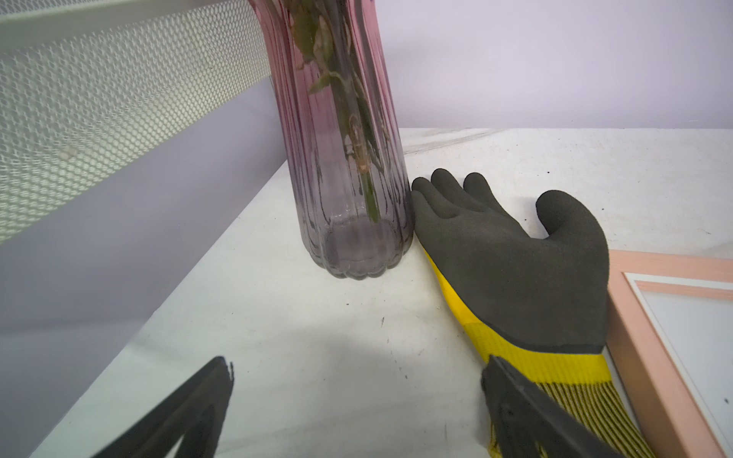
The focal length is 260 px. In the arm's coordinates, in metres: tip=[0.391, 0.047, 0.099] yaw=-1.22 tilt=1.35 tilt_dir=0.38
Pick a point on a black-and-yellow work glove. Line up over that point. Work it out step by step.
Black-and-yellow work glove: at (516, 269)
Going straight down, the gripper lands at: (383, 436)
Gap right in the image ≈ 0.103 m
Gap up in the image ≈ 0.081 m
Image right, in the arm's axes = (cos(yaw), sin(yaw)) = (cos(-1.22), sin(-1.22)) = (0.344, -0.939)
Image up, in the arm's axes = (-sin(yaw), cos(yaw)) = (0.939, 0.344)
Move = gap right × image right + gap up × image up = 0.103 × (0.344, -0.939) + 0.081 × (0.939, 0.344) = (0.111, -0.069) m
Goal = tip + move = (0.391, 0.047) + (0.111, -0.069) = (0.502, -0.022) m
Distance to move = √(0.111² + (-0.069)²) = 0.131 m
Lined up before moving (within 0.02 m)? 0.131 ≥ 0.02, so no
